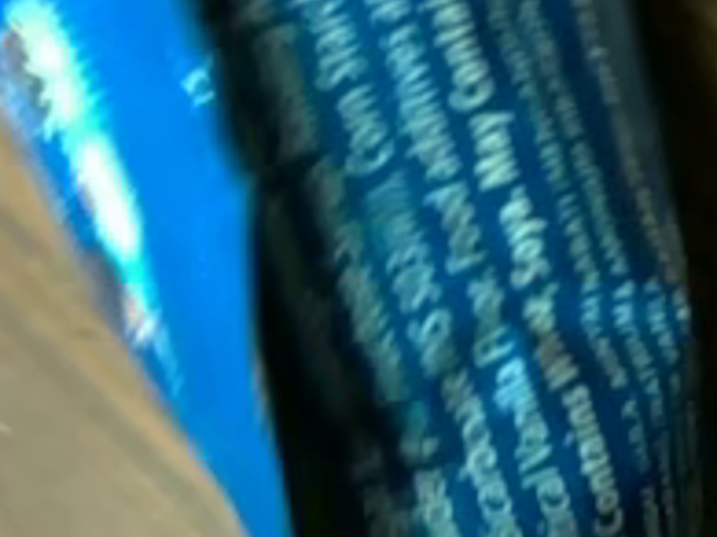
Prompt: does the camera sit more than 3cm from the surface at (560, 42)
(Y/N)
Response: Y.

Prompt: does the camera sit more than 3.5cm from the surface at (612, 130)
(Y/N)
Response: Y.

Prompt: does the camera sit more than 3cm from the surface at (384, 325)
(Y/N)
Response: Y.

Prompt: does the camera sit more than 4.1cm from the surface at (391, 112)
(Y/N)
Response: Y.

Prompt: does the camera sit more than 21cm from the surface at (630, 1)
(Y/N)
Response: N.

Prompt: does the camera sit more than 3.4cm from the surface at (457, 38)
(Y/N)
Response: Y.

